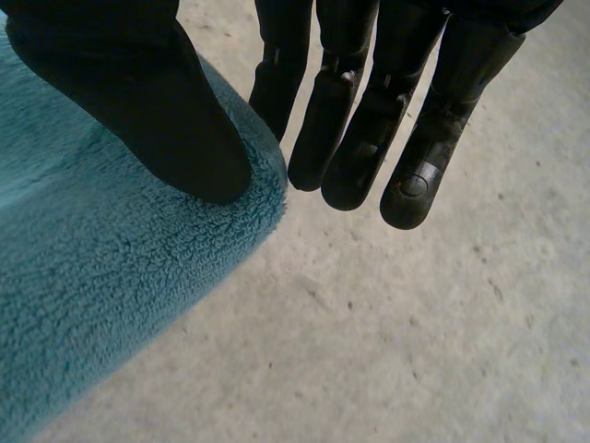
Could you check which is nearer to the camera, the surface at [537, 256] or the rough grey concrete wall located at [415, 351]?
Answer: the rough grey concrete wall located at [415, 351]
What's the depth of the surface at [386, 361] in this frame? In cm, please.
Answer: 55.6 cm
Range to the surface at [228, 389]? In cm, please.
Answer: 50.3 cm
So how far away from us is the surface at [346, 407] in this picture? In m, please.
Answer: 0.525 m
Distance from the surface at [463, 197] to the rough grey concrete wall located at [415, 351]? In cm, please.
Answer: 29.7 cm
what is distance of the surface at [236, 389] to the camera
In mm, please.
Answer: 504 mm
